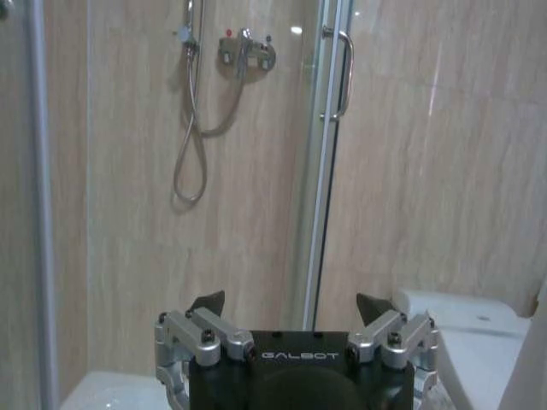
| pixel (498, 43) camera depth | 107.7 centimeters |
| direct distance pixel (351, 191)–pixel (250, 63) | 52.4 centimeters |
| pixel (310, 316) vs pixel (221, 117) farther | Pixel (221, 117) |
| sensor-to-pixel (396, 105) distance | 107.1 centimeters |
| pixel (351, 191) depth (from camera) | 108.5 centimeters |
